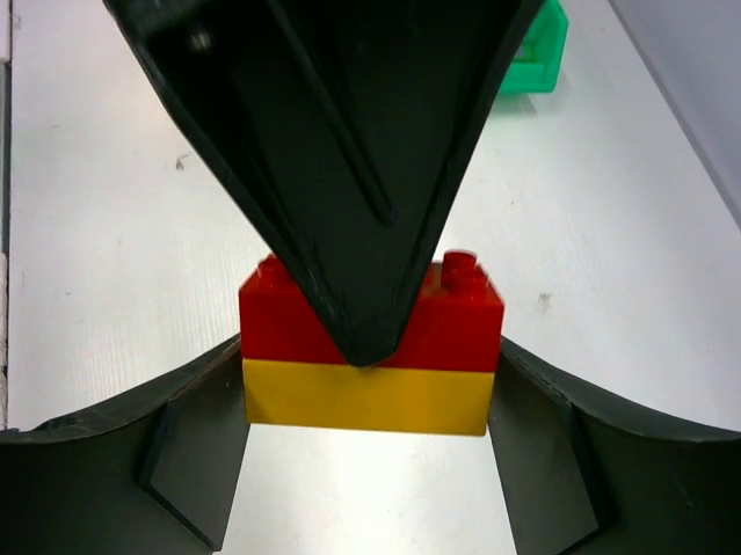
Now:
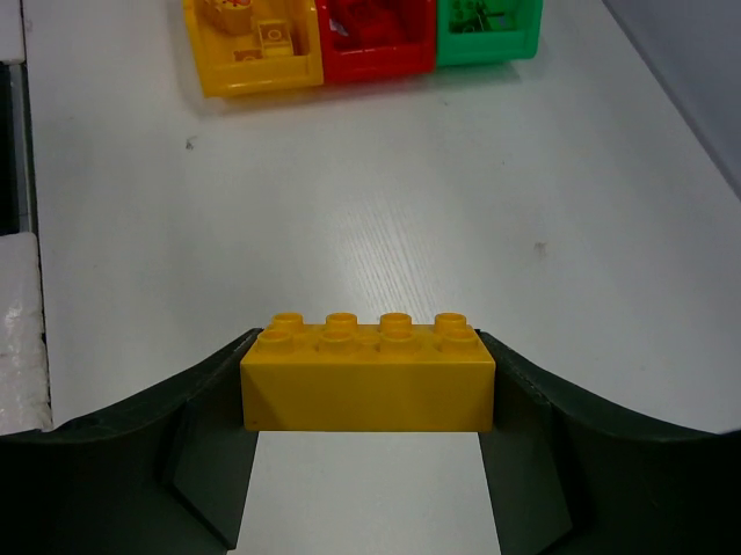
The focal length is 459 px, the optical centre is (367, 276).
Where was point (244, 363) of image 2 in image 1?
on the gripper
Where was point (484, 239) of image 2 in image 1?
hidden
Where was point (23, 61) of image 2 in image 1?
[8, 61]
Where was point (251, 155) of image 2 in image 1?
hidden
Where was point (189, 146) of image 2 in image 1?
[179, 165]
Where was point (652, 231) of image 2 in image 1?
[663, 286]
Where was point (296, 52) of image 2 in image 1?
hidden
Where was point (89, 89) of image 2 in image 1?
[77, 97]
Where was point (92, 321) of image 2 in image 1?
[59, 355]
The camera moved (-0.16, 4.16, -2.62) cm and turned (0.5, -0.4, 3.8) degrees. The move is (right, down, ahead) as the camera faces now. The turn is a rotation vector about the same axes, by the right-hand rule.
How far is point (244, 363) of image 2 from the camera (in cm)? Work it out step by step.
Match in image 1: it moves with the camera, so can't triangulate
Estimated depth ≈ 11.5 cm
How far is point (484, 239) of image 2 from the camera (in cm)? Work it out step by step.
Match in image 1: hidden, so can't triangulate
Estimated depth ≈ 44.0 cm
